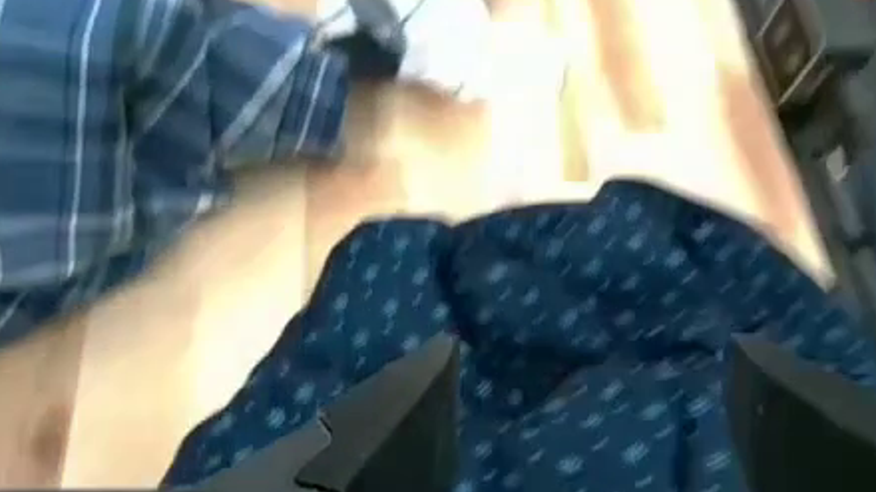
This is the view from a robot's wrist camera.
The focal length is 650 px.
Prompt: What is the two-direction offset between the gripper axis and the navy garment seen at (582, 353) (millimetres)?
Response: Right: 8mm / down: 53mm.

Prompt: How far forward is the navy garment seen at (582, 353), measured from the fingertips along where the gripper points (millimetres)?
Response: 106mm.

